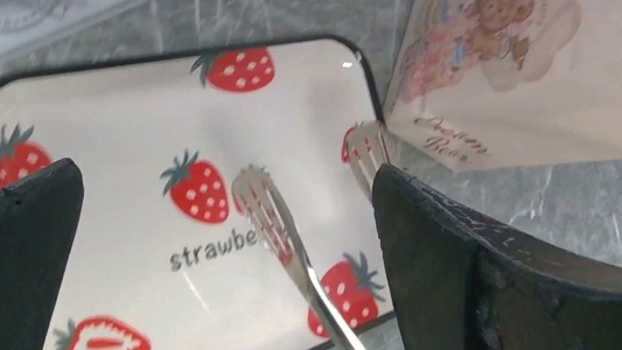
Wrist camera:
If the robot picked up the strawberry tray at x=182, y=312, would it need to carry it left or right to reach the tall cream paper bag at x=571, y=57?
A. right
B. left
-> A.
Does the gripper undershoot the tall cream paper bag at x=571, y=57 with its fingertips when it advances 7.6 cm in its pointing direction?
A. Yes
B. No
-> A.
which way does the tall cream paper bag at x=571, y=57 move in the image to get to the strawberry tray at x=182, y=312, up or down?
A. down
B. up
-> A.
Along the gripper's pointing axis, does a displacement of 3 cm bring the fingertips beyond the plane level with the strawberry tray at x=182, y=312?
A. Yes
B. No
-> B.
